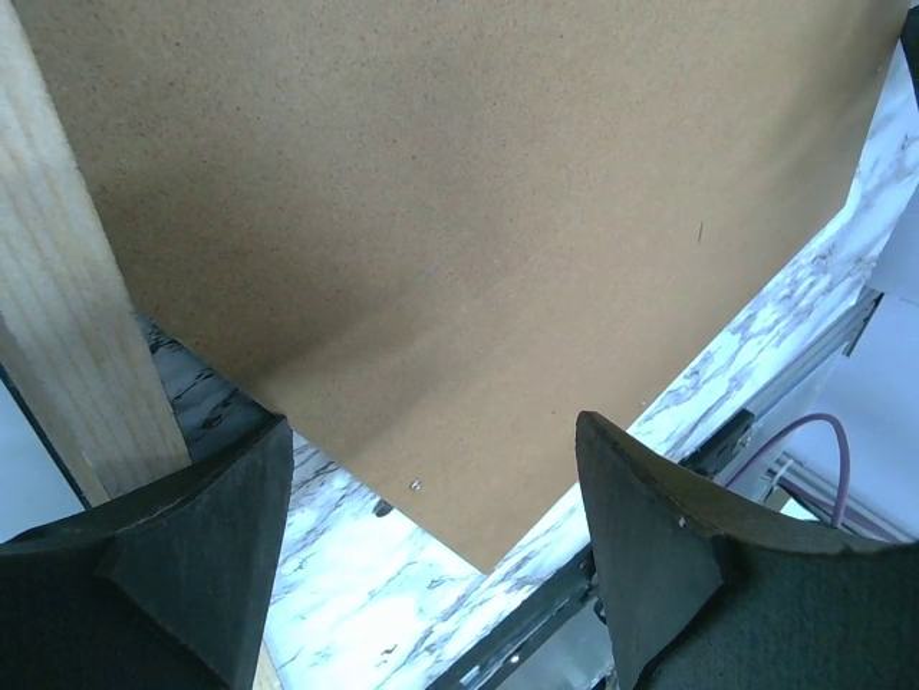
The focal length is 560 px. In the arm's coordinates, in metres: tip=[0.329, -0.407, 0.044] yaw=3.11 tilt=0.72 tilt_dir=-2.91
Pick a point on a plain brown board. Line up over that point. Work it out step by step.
Plain brown board: pixel (448, 226)
Spot straight below the gripper: (392, 380)
Gap right in the picture ≈ 0.022 m
Gap up in the picture ≈ 0.042 m
Picture right, in the arm's axes = (cos(yaw), sin(yaw)) = (cos(3.11), sin(3.11)) = (-1.000, 0.032)
Picture up, in the arm's axes = (-sin(yaw), cos(yaw)) = (-0.032, -1.000)
Move = gap right × picture right + gap up × picture up = 0.022 × (-1.000, 0.032) + 0.042 × (-0.032, -1.000) = (-0.023, -0.041) m
New position = tip + move = (0.329, -0.407) + (-0.023, -0.041) = (0.306, -0.448) m
Length of the move = √((-0.023)² + (-0.041)²) = 0.047 m
Lined up to begin with (within 0.02 m)? 0.047 ≥ 0.02, so no
